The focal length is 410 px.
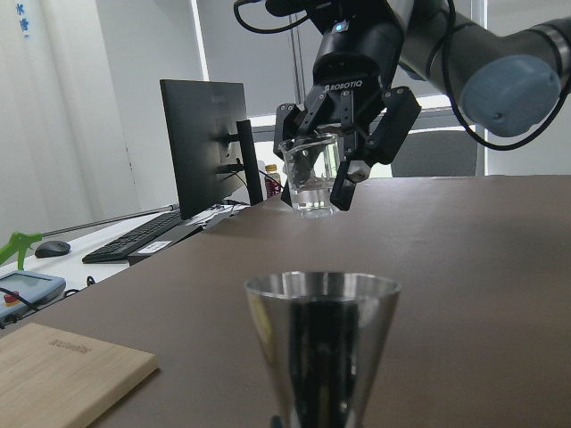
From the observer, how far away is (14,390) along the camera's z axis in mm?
424

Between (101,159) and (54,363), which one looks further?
(101,159)

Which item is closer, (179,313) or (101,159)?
(179,313)

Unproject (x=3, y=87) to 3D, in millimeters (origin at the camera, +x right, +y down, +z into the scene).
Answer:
(-1643, -747, 2395)

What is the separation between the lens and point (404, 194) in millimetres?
1089

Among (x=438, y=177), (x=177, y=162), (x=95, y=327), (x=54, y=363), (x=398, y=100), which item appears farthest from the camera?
(x=438, y=177)

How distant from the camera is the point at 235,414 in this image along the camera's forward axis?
378 mm

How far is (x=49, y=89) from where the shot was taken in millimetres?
2345

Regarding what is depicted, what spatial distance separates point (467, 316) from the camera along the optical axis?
19.25 inches

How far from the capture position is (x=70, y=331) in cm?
57.2

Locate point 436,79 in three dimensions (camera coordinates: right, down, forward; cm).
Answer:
(16.3, -14.8, 44.9)

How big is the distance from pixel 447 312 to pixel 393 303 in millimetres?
429

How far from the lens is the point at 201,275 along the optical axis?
0.71 metres

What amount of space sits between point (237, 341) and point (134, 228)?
40.07 inches

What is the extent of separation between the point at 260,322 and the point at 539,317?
46.3cm

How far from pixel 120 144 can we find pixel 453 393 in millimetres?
2326

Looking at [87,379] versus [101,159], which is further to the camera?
[101,159]

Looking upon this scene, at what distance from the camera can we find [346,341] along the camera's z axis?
110 millimetres

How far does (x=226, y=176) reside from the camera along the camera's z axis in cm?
118.9

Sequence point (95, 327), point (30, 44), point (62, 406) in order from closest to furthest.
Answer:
point (62, 406), point (95, 327), point (30, 44)

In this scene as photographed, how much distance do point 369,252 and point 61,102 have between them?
7.639ft

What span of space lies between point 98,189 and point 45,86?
0.64 metres

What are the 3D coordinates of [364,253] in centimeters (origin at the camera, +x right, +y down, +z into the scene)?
(13.6, 6.5, 72.0)
